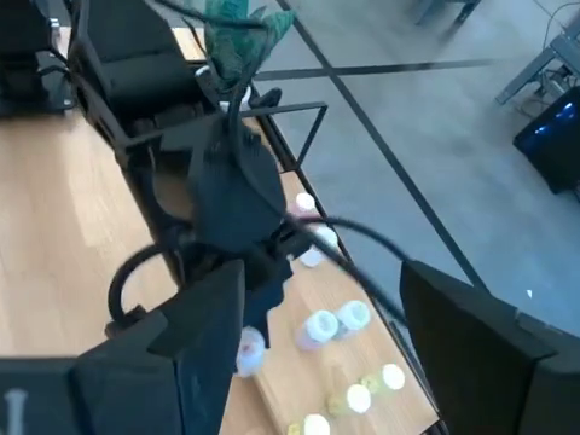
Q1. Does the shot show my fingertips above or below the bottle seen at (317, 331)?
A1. above

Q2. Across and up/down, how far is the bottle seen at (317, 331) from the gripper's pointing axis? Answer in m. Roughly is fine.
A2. right 0.03, down 0.23

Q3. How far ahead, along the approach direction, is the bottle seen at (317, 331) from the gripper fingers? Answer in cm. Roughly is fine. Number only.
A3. 27

